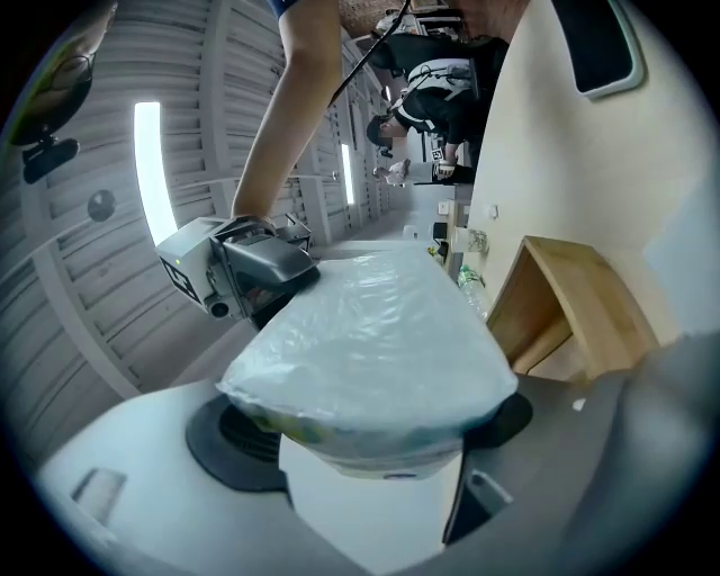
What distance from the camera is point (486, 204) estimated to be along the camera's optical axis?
14.81 inches

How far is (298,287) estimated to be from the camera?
0.325ft

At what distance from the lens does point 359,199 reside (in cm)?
402.5

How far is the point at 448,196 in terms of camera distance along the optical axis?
12.806 feet

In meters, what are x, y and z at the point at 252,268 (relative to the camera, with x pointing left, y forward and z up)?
(0.077, 0.107, 0.012)

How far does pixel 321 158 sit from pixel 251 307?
12.474 ft

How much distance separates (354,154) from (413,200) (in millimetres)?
1946

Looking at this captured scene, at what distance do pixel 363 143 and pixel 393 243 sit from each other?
3326 millimetres

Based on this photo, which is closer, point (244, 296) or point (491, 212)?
point (244, 296)

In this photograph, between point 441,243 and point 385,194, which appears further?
point 385,194

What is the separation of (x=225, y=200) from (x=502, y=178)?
2080 millimetres

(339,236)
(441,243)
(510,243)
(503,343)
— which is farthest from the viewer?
(339,236)

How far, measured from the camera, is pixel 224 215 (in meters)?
1.43

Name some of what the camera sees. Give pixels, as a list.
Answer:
- pack (371, 338)

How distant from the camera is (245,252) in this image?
104 millimetres

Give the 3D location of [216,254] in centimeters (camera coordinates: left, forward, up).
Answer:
(12.7, 12.0, 2.6)

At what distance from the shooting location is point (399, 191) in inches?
167.27

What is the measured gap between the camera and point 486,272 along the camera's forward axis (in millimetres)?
383
